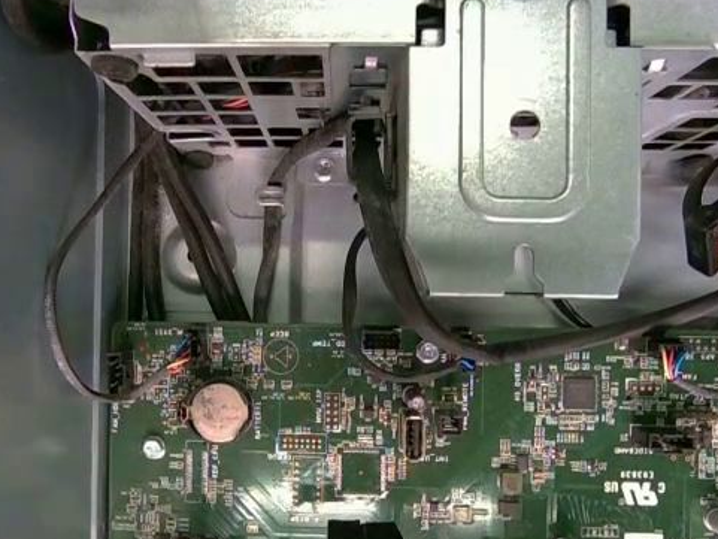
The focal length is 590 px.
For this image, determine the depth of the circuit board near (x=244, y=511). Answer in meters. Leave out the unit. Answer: 0.199
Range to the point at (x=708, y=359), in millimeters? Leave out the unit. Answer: 206
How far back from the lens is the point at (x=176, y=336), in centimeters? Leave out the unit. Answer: 20.1
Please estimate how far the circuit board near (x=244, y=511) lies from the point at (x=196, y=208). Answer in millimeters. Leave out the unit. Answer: 108
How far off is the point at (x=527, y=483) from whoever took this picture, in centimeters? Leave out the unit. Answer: 20.2
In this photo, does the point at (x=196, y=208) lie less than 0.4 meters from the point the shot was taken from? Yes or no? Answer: Yes.
